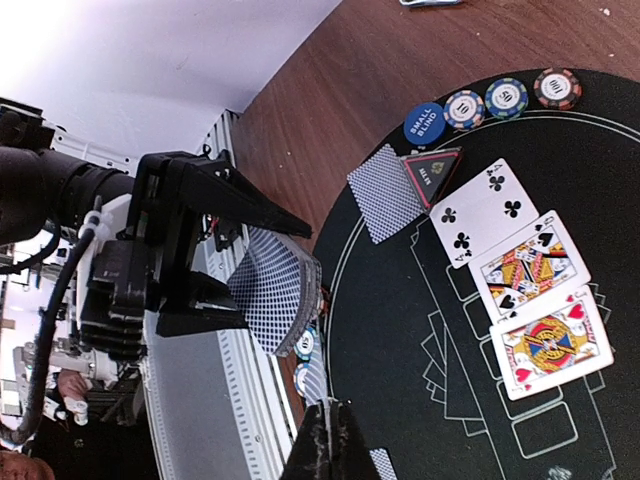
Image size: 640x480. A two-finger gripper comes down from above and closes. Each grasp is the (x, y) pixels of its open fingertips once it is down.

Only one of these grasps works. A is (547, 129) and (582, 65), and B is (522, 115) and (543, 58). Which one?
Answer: A

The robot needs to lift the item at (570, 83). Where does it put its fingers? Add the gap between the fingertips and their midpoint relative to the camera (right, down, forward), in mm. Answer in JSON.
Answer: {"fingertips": [[544, 116], [568, 68]], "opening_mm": 55, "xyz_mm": [198, -123, 224]}

